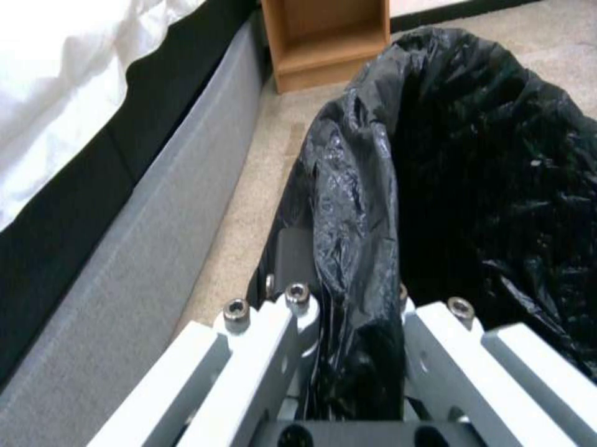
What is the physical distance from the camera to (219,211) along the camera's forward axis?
70.1 cm

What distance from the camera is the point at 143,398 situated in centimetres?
6.9

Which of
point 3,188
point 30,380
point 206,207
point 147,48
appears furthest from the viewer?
point 206,207

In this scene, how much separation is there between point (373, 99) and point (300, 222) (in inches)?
1.92

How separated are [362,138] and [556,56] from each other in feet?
3.59

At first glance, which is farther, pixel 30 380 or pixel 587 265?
pixel 30 380

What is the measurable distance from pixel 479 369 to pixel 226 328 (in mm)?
69

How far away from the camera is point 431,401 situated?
85 millimetres

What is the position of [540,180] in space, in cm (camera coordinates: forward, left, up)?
(17.8, -14.4, 1.9)

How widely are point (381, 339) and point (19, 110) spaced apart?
34.6 cm

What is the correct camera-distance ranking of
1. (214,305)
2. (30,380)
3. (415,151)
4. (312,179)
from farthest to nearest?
(214,305)
(30,380)
(415,151)
(312,179)

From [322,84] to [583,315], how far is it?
3.248 feet

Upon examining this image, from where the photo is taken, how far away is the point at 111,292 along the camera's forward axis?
416 millimetres

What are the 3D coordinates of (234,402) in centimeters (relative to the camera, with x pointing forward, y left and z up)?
(6.7, 1.4, -3.0)

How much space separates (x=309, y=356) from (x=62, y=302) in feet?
1.32

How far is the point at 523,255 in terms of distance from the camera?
0.635ft

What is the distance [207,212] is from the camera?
650mm

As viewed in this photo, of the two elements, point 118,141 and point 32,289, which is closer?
point 32,289

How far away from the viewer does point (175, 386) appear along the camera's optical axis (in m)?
0.07

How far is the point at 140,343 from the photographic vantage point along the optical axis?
0.46 metres

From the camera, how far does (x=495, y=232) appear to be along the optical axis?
0.20 metres

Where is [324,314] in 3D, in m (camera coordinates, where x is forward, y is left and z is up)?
(0.099, -0.008, -0.022)
